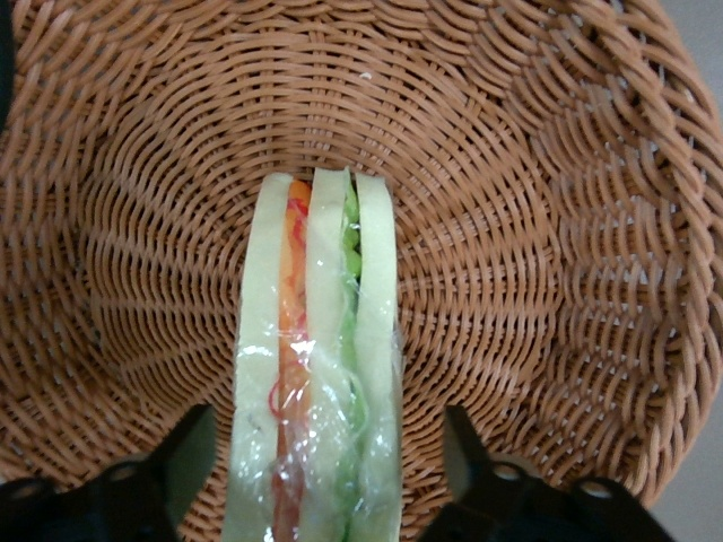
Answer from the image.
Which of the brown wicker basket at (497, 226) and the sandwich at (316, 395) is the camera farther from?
the brown wicker basket

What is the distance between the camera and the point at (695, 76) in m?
The depth is 0.119m.

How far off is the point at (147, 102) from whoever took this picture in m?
It's roughly 0.181m from the lens.

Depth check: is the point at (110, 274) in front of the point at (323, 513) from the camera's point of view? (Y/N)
N

